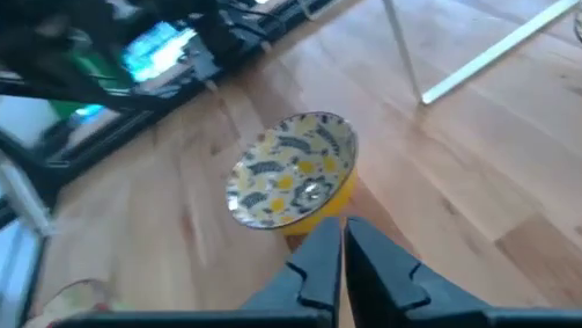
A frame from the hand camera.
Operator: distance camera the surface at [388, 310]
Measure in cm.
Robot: 6 cm.
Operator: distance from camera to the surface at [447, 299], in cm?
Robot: 6 cm.
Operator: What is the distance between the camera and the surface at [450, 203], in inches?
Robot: 11 in.
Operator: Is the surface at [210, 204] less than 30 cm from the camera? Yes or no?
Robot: No.
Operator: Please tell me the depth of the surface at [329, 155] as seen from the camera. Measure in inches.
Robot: 13 in.
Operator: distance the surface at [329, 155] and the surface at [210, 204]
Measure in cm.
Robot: 16 cm.
